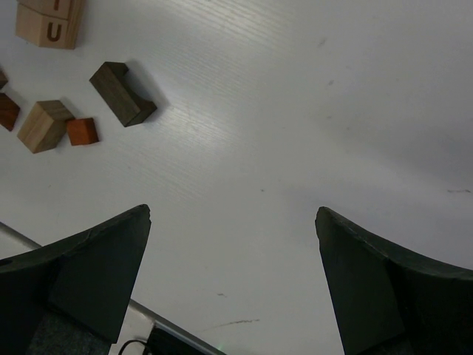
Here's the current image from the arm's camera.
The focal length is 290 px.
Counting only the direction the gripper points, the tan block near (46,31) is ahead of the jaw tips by 20.3 cm.
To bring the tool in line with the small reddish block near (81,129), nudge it left.
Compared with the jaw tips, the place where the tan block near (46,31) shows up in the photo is higher.
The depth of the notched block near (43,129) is 32.8 cm.
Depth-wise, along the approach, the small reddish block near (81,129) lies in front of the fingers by 17.1 cm.
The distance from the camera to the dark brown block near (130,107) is 29.0 cm.
